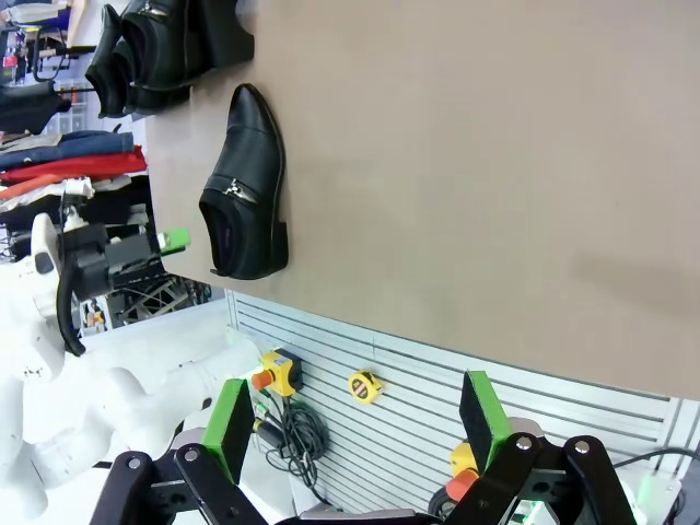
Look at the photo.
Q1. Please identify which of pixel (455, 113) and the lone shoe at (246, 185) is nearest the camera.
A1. Pixel (455, 113) is the nearer one.

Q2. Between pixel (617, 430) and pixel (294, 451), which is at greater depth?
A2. I think pixel (294, 451).

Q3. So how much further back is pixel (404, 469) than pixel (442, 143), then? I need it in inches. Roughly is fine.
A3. Around 13 in deeper.

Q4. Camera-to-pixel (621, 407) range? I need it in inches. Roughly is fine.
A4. Looks like 15 in.

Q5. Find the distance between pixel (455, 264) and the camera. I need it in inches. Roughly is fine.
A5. It's about 15 in away.

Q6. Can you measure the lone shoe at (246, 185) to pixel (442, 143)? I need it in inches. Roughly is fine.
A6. ~10 in

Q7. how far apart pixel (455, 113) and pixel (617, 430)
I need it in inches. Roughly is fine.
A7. Looks like 17 in.

